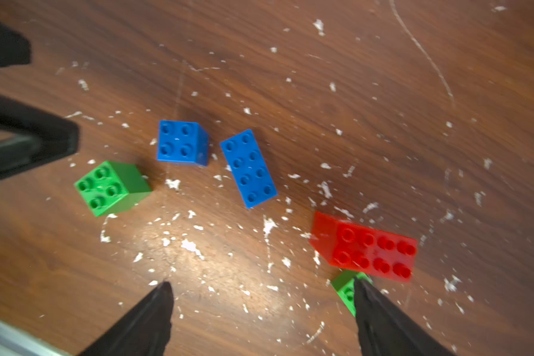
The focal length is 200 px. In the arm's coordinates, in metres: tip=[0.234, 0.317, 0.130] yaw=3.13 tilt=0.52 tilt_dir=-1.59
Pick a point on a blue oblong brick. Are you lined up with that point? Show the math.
Blue oblong brick: at (248, 168)
Where the gripper would land: (257, 239)
Offset right in the image ≈ -0.009 m
Offset up in the image ≈ 0.066 m
Image right, in the arm's axes = (cos(yaw), sin(yaw)) = (cos(3.13), sin(3.13)) = (-1.000, 0.012)
Image up, in the arm's axes = (-sin(yaw), cos(yaw)) = (-0.012, -1.000)
Move = offset right × image right + offset up × image up = -0.009 × (-1.000, 0.012) + 0.066 × (-0.012, -1.000) = (0.008, -0.066) m
Target = tip + move = (0.234, 0.317) + (0.008, -0.066) = (0.242, 0.251) m
Distance to move = √(0.008² + (-0.066)²) = 0.066 m
Lined up (within 0.02 m)? 0.066 ≥ 0.02, so no
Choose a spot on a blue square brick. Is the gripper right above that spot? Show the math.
Blue square brick: at (182, 144)
Where the gripper would land: (257, 239)
Offset right in the image ≈ -0.064 m
Offset up in the image ≈ 0.082 m
Image right, in the arm's axes = (cos(yaw), sin(yaw)) = (cos(3.13), sin(3.13)) = (-1.000, 0.012)
Image up, in the arm's axes = (-sin(yaw), cos(yaw)) = (-0.012, -1.000)
Move = offset right × image right + offset up × image up = -0.064 × (-1.000, 0.012) + 0.082 × (-0.012, -1.000) = (0.063, -0.083) m
Target = tip + move = (0.234, 0.317) + (0.063, -0.083) = (0.297, 0.234) m
Distance to move = √(0.063² + (-0.083)²) = 0.104 m
Lined up (within 0.02 m)? 0.104 ≥ 0.02, so no
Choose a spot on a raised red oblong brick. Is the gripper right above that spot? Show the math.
Raised red oblong brick: at (370, 250)
Where the gripper would land: (257, 239)
Offset right in the image ≈ 0.084 m
Offset up in the image ≈ 0.006 m (measured parallel to the ground, though from here the point appears below the landing spot)
Image right, in the arm's axes = (cos(yaw), sin(yaw)) = (cos(3.13), sin(3.13)) = (-1.000, 0.012)
Image up, in the arm's axes = (-sin(yaw), cos(yaw)) = (-0.012, -1.000)
Move = offset right × image right + offset up × image up = 0.084 × (-1.000, 0.012) + 0.006 × (-0.012, -1.000) = (-0.084, -0.005) m
Target = tip + move = (0.234, 0.317) + (-0.084, -0.005) = (0.150, 0.312) m
Distance to move = √((-0.084)² + (-0.005)²) = 0.084 m
Lined up (within 0.02 m)? 0.084 ≥ 0.02, so no
